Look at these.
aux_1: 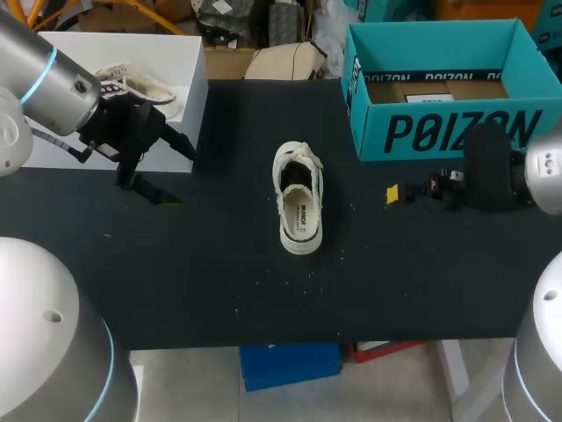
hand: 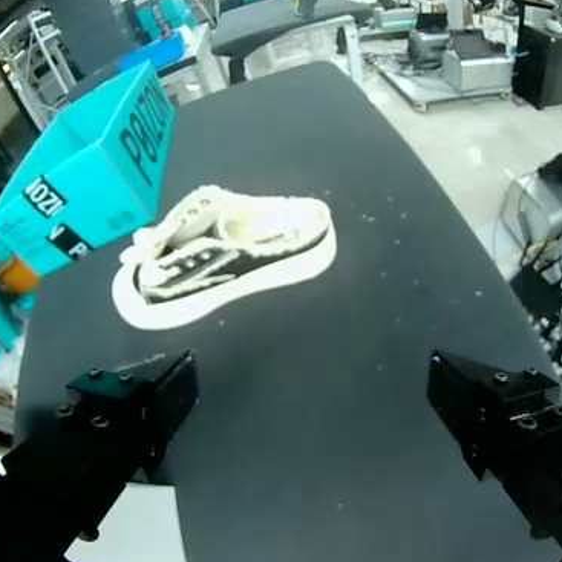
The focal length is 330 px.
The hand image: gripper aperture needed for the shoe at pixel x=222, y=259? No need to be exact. About 12 cm.
